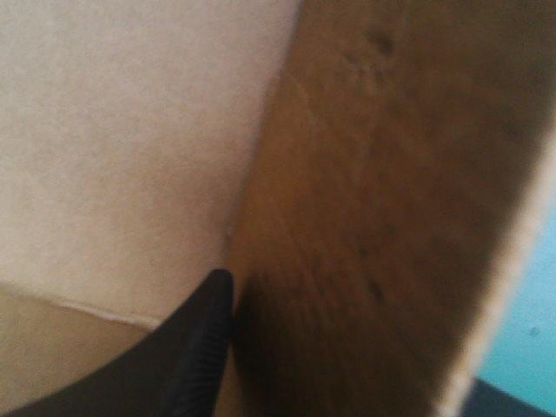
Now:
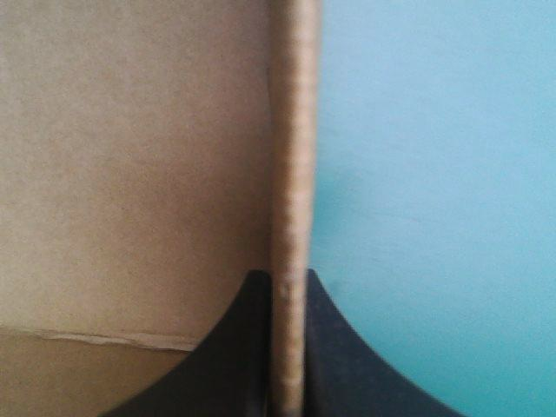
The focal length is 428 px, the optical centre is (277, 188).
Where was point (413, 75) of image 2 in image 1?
out of view
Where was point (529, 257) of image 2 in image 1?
out of view
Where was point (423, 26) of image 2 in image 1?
out of view
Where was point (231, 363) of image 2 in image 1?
on the gripper
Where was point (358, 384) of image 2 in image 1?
on the gripper
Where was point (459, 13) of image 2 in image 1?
out of view
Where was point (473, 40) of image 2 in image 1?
out of view
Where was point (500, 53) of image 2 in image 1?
out of view
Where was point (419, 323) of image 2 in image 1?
out of view
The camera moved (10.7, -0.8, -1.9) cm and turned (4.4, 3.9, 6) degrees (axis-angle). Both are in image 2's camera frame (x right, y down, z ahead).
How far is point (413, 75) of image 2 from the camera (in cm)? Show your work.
In image 1: out of view, so can't triangulate
Depth ~ 18.4 cm
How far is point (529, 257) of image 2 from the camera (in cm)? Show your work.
In image 1: out of view, so can't triangulate
Depth ~ 20.1 cm
